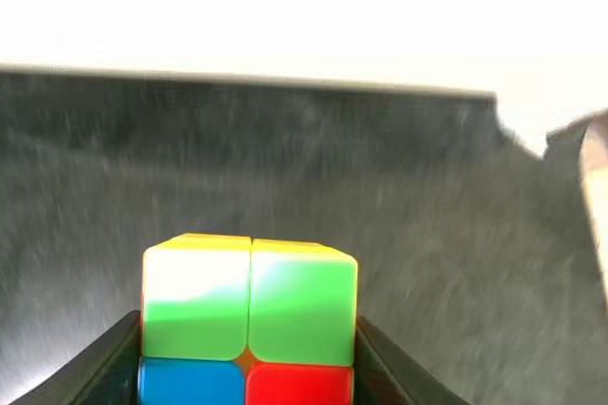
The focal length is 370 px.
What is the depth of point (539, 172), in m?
0.26
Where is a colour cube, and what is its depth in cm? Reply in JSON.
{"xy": [250, 300], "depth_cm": 8.4}
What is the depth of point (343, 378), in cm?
8.3
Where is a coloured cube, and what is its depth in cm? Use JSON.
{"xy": [195, 307], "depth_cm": 8.4}
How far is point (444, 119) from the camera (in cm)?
25.8
